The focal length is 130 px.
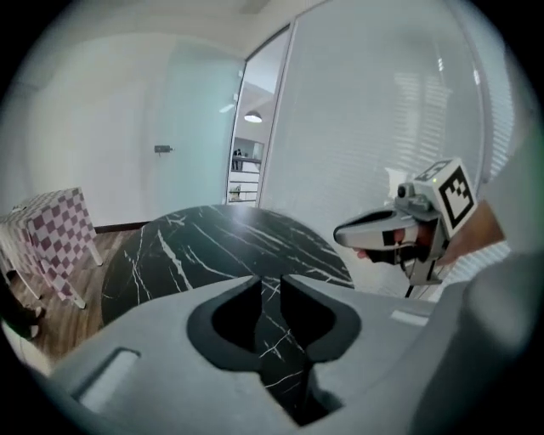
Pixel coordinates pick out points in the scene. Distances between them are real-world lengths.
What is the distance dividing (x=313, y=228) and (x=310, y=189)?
20.3 cm

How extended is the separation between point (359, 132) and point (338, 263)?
53.5 centimetres

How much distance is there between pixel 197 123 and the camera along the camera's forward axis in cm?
118.0

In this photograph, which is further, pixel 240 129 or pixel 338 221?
pixel 240 129

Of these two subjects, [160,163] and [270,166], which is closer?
[270,166]

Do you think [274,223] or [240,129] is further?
[240,129]

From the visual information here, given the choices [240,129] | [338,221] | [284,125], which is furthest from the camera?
[240,129]

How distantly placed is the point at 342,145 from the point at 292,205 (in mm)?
412

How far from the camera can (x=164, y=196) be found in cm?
129.9

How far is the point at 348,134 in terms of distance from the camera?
17.97 inches

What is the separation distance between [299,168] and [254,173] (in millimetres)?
1805

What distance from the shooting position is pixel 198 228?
47.8 centimetres

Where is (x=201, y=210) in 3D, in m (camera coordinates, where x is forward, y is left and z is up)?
(0.618, 0.361, 0.026)

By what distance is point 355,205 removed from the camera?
1.574ft

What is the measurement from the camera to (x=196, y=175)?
1.448 metres

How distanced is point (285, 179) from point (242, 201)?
181.5cm

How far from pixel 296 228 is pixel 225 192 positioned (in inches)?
57.41

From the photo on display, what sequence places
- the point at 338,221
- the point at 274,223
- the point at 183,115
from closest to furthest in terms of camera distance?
the point at 338,221, the point at 274,223, the point at 183,115

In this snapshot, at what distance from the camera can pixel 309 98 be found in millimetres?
558

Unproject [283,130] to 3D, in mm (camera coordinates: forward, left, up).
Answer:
(750, -77, 557)

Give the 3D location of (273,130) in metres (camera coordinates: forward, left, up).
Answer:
(0.816, -0.012, 0.604)

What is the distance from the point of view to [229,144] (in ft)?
4.979

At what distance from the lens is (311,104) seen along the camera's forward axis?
563 millimetres
